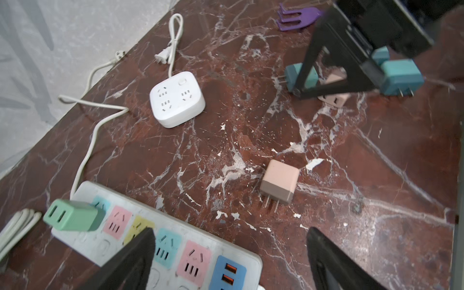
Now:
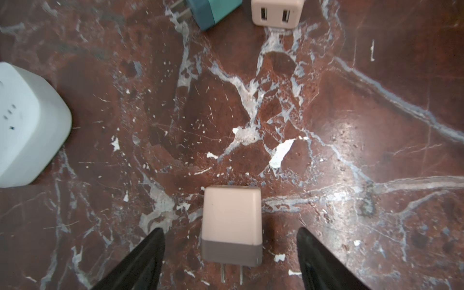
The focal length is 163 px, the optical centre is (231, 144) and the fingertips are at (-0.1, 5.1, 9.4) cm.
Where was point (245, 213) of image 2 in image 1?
[289, 176]
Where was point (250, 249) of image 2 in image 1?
[287, 192]
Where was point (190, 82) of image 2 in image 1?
[274, 112]
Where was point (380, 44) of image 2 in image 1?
[385, 131]
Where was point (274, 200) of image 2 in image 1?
[303, 185]
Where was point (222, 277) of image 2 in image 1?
[260, 213]
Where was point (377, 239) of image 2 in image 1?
[357, 227]
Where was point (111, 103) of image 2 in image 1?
[228, 107]
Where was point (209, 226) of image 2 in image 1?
[268, 175]
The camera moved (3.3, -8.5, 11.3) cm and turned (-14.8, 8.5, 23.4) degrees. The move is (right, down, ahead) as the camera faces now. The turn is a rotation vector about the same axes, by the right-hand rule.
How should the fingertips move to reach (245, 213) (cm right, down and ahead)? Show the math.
Same point in image 1: (289, 176)
Lens distortion: small
Corrected for the turn = (289, 176) rotated by (14.8, -8.5, -23.4) degrees = (263, 114)
Shift in y = 114 - 213 = -99 px
Pixels from centre = 114 - 144 = -30 px
Depth = (focal length × move down - pixels from centre × move ahead) / shift = (163 × (-8.5) - (-30) × 11.3) / (-99) = (-1385.5 - (-339)) / (-99) = -1046.5 / (-99) = 10.6 cm
Right of the camera ≈ 0.9 cm
Down from the camera ≈ 4.2 cm
Offset = (right, down, depth) - fingertips = (0.9, 4.2, 10.6) - (-0.1, 5.1, 9.4) = (1.0, -0.9, 1.2) cm
Is that point where the fingertips would close? maybe
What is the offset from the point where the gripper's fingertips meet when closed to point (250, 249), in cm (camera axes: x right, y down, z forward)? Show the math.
Same point in image 1: (287, 192)
Lens distortion: small
Corrected for the turn = (287, 192) rotated by (14.8, -8.5, -23.4) degrees = (266, 129)
Shift in y = 129 - 249 = -120 px
Pixels from centre = 129 - 144 = -15 px
Depth = (focal length × move down - pixels from centre × move ahead) / shift = (163 × (-8.5) - (-15) × 11.3) / (-120) = (-1385.5 - (-169.5)) / (-120) = -1216 / (-120) = 10.1 cm
Right of the camera ≈ 1.2 cm
Down from the camera ≈ 6.1 cm
Offset = (right, down, depth) - fingertips = (1.2, 6.1, 10.1) - (-0.1, 5.1, 9.4) = (1.3, 1.0, 0.7) cm
Is that point where the fingertips would close? maybe
